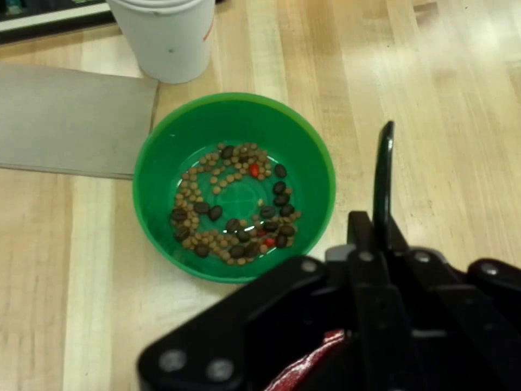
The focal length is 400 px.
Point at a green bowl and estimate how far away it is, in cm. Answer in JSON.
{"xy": [234, 118], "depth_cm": 27.4}
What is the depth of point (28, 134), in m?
0.287
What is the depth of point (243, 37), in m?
0.342
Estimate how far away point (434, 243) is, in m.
0.307
